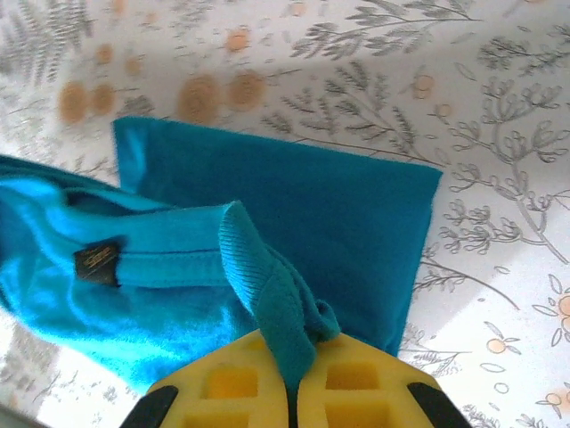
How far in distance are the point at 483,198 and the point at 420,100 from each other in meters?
0.066

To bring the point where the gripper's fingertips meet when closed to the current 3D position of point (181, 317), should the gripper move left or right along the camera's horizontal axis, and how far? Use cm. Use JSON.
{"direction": "left", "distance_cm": 3.4}

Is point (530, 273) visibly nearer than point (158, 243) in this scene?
No

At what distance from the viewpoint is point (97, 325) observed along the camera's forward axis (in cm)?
11.7

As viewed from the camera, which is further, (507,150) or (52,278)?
(507,150)

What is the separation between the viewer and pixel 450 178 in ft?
0.639

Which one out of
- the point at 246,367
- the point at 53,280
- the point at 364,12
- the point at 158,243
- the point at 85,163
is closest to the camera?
the point at 246,367

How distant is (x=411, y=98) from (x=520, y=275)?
0.374ft

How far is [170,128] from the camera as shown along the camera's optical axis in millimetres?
247

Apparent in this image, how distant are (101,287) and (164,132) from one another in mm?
158

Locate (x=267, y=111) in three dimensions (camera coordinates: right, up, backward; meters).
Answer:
(-0.014, 0.070, -0.241)

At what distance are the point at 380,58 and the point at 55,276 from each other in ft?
0.661

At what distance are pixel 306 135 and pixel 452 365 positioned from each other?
0.163 m

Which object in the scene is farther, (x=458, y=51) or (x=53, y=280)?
(x=458, y=51)

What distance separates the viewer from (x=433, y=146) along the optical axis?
0.650 ft

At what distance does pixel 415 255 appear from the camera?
0.195 m

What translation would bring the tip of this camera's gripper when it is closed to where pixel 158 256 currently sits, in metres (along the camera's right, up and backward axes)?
(-0.040, 0.023, -0.011)

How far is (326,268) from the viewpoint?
0.203 metres

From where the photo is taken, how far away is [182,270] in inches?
3.95

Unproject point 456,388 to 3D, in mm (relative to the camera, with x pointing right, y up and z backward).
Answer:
(96, -99, -195)

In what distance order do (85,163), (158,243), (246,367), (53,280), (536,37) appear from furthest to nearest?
(85,163) > (536,37) > (53,280) > (158,243) > (246,367)

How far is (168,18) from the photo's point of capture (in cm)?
27.5

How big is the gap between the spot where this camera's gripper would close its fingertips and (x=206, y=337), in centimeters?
2.8

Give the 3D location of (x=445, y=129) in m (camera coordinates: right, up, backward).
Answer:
(0.089, 0.047, -0.195)

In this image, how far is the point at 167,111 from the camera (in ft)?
0.907

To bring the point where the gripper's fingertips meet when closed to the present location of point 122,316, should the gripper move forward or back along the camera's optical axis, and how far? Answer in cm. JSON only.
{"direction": "forward", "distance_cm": 2.0}
